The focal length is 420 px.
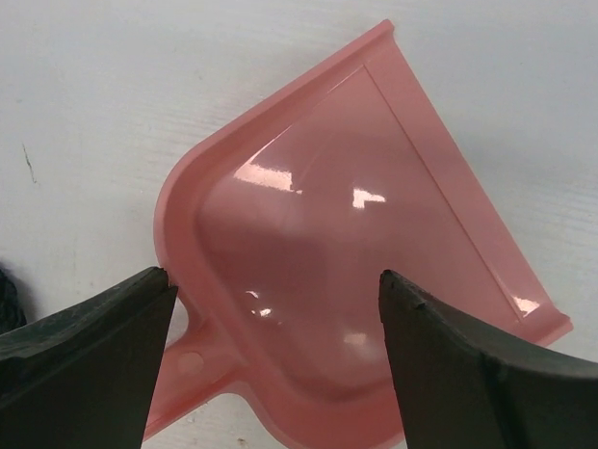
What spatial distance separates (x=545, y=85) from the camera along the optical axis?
0.17 metres

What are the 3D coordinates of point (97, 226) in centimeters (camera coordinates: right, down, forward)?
(-9.1, 0.1, 18.6)

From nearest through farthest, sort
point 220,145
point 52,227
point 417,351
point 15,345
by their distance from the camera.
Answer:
point 15,345
point 417,351
point 220,145
point 52,227

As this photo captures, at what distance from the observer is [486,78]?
17.1 centimetres

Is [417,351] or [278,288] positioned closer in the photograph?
[417,351]

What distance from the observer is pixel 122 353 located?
10.5 cm

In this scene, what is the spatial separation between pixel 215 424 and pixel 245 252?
8.5 centimetres

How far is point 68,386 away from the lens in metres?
0.08

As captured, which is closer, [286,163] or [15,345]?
[15,345]

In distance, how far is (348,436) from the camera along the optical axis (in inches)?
6.87

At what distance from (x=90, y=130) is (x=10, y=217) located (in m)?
0.06

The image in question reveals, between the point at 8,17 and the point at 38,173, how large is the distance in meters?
0.07

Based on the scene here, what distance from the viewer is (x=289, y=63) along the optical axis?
17.3 centimetres

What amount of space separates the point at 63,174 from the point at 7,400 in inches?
5.70

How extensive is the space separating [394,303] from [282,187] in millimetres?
72

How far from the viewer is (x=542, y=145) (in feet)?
0.57

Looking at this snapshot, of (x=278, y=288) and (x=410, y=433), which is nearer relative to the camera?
(x=410, y=433)

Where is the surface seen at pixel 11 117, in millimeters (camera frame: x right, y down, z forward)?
(-129, -48, 182)

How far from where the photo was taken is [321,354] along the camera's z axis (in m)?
0.18

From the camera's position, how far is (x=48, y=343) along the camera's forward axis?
7.8cm

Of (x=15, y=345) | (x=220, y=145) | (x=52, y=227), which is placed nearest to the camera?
(x=15, y=345)

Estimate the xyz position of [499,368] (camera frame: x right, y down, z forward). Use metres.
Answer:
(0.031, 0.022, 0.065)

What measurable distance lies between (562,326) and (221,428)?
160mm
